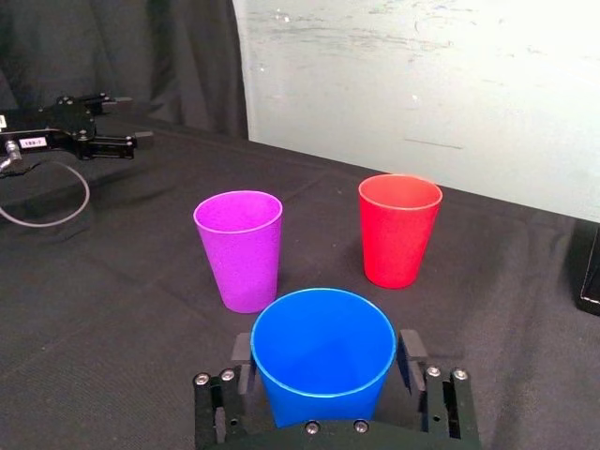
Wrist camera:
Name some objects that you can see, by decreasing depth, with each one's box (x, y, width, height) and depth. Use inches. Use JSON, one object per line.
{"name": "purple plastic cup", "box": [193, 190, 90, 123], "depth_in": 10.7}
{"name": "red plastic cup", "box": [358, 174, 84, 115], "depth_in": 10.4}

